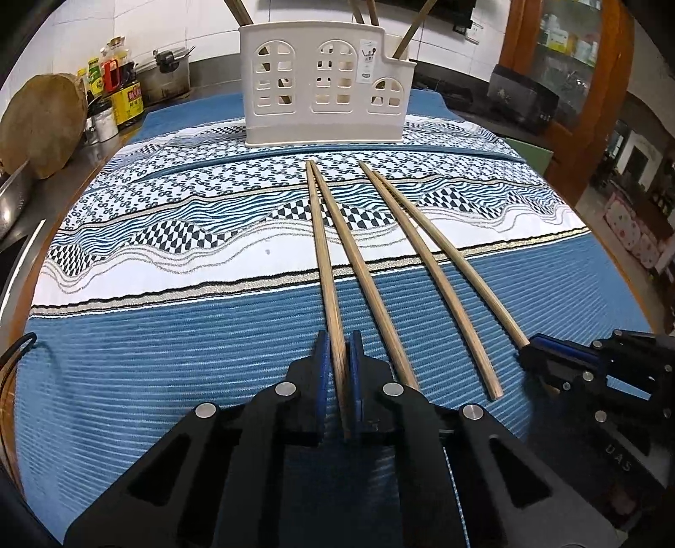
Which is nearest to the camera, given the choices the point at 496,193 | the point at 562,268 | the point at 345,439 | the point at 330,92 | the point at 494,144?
the point at 345,439

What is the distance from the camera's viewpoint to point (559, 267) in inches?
7.32

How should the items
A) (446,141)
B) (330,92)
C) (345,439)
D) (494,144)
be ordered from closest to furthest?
(345,439)
(330,92)
(446,141)
(494,144)

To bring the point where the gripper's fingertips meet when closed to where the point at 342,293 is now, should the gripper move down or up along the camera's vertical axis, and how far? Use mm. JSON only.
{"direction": "up", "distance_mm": 23}

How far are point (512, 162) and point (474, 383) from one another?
0.384 meters

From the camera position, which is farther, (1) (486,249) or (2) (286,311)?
(1) (486,249)

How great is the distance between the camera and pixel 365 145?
0.904ft

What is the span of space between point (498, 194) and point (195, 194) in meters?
0.316

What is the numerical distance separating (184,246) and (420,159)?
0.833 feet

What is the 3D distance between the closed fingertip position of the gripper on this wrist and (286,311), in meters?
0.033

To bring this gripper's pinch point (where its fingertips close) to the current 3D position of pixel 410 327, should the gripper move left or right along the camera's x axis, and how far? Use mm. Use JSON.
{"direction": "right", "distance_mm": 39}

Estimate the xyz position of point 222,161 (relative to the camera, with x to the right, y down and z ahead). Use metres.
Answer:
(-0.123, -0.117, 0.235)

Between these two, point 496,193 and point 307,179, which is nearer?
point 307,179

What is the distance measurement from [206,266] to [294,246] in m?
0.061

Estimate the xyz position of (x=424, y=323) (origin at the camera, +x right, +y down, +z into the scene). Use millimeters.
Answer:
(48, 29, 142)

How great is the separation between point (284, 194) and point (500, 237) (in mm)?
191

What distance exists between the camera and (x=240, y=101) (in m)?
0.389

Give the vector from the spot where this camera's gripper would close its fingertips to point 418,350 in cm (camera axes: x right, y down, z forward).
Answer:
(4.2, 0.7, 0.0)

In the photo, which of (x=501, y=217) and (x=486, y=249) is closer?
(x=486, y=249)

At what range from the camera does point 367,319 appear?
0.141 meters

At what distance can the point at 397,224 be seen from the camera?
193mm

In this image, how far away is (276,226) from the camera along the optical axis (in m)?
0.181

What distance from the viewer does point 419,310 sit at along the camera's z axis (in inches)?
5.77

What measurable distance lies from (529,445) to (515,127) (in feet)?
3.628

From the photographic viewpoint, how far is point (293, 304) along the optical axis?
0.467ft

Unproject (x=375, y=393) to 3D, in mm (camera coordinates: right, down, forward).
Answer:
(12, 40, 79)

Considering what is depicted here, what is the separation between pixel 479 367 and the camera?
12.3 centimetres
